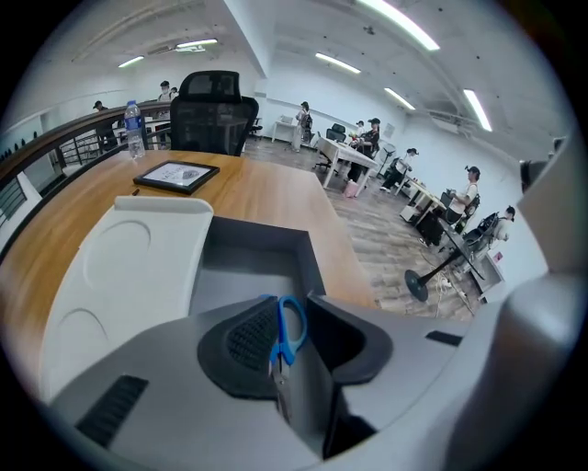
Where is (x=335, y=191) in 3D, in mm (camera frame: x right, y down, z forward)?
(827, -751, 2521)

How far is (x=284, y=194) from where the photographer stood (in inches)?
14.52

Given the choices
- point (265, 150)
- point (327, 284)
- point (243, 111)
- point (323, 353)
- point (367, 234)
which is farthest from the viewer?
point (265, 150)

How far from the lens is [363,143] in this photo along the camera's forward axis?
250.3 cm

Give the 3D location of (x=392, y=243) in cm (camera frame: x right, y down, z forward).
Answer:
(148.9, 18.2, 178.7)

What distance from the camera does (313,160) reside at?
3.789m

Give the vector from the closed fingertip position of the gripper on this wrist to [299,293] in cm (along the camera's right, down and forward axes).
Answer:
(0.1, 3.0, 6.5)

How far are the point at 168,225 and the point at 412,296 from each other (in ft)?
6.302

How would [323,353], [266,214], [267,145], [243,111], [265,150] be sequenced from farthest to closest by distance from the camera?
[267,145], [265,150], [243,111], [266,214], [323,353]

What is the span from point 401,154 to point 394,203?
3.182 m

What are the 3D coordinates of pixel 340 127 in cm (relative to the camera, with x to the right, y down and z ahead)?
(121.9, -263.9, 293.1)

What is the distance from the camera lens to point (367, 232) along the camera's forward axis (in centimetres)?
179.5

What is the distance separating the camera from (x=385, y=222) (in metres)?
2.208

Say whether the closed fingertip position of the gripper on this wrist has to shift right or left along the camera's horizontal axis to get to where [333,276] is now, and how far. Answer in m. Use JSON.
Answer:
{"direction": "right", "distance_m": 0.059}

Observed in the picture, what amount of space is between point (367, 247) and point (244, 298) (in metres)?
1.717

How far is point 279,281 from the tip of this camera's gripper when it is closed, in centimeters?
7.7

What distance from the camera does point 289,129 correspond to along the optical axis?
427.2cm

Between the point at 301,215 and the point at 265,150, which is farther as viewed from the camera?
the point at 265,150

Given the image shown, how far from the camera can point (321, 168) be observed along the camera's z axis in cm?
336.0

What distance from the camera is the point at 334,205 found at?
208.7cm

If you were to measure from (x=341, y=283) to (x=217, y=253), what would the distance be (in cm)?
19.6

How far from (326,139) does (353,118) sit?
9.666ft

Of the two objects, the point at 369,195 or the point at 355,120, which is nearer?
the point at 369,195

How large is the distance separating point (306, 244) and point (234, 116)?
76.9 centimetres

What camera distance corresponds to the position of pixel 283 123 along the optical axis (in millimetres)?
4008

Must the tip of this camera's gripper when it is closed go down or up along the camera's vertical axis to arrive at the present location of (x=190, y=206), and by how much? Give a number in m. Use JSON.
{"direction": "up", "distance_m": 0.083}

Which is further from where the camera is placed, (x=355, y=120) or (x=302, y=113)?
(x=355, y=120)
